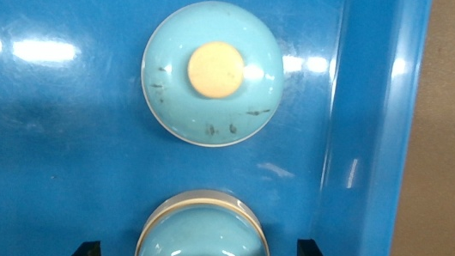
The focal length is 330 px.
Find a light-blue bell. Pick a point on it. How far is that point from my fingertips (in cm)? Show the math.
Where the fingertips would meet: pixel (199, 246), depth ≈ 16.4 cm
Light-blue bell: pixel (212, 85), depth ≈ 11.7 cm
Forward = object depth - fingertip depth = 11.7 - 16.4 = -4.7 cm
Right of the fingertips ≈ 0.8 cm
Down from the fingertips ≈ -7.4 cm
Straight-line distance = √(forward² + right² + down²) = √((-4.7)² + 0.8² + (-7.4)²) = 8.8 cm
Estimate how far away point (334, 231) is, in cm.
15.6
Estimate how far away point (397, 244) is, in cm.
17.5
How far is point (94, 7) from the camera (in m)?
0.155
